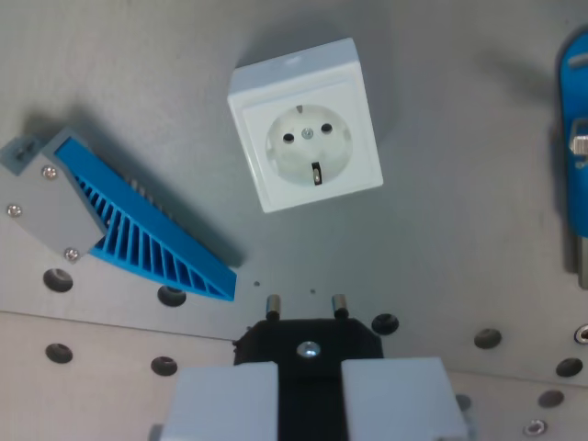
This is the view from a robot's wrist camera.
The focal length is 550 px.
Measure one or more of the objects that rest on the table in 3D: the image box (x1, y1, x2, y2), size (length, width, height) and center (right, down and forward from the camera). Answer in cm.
- white power socket: [228, 39, 383, 212]; [6.2, 6.0, 5.1]; [0.6, -4.9, 27.7] cm
- blue tool: [55, 135, 236, 300]; [12.1, 3.3, 3.5]; [-8.6, 0.6, 31.6] cm

